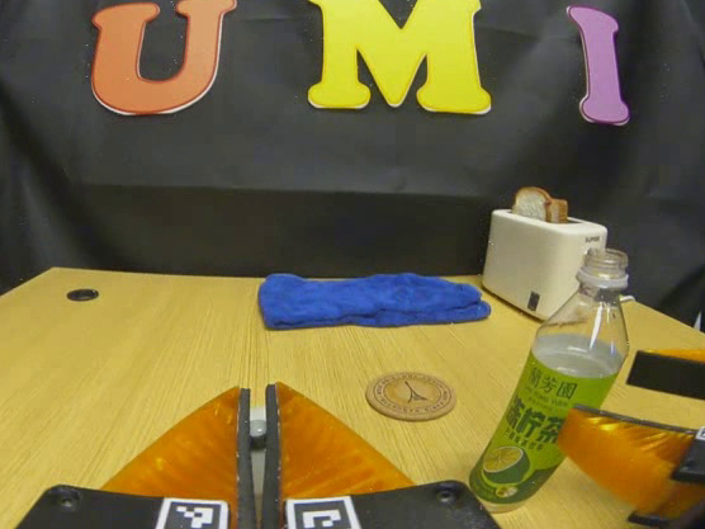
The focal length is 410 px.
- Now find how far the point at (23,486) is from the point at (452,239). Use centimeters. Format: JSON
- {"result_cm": 75.1}
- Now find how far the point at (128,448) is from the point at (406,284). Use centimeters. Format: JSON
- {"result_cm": 49.3}
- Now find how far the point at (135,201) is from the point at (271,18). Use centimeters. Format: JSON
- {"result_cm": 49.5}
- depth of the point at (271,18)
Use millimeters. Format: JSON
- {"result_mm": 641}
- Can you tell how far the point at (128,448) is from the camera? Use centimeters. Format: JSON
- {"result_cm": 25.7}
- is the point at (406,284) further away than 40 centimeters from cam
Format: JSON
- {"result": true}
